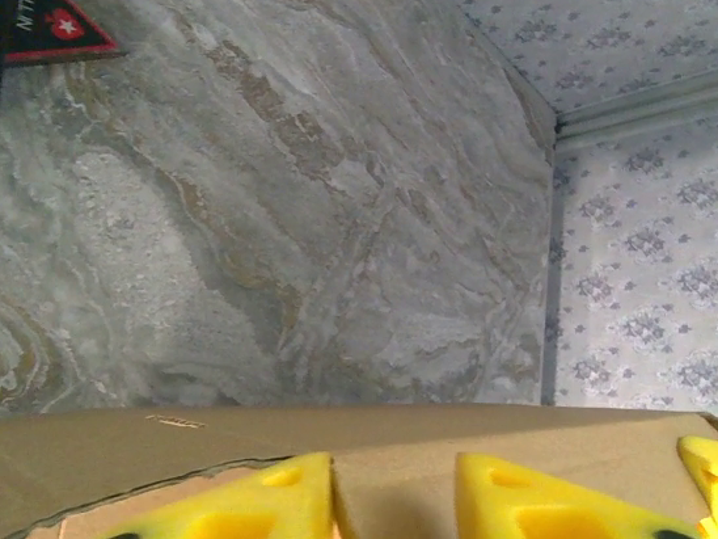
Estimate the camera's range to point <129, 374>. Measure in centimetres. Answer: 28.7cm
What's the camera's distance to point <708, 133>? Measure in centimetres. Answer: 64.2cm
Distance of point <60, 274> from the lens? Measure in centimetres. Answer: 26.8cm
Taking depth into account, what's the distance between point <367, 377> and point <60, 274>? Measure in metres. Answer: 0.232m
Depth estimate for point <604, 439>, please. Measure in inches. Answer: 6.1in
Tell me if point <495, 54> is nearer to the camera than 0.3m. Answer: no
